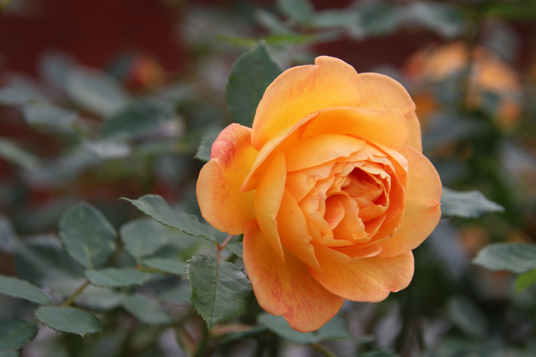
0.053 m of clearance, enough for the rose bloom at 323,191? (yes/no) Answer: no
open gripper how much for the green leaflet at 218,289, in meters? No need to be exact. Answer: 0.02
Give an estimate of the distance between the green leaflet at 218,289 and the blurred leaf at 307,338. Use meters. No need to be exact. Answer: 0.07
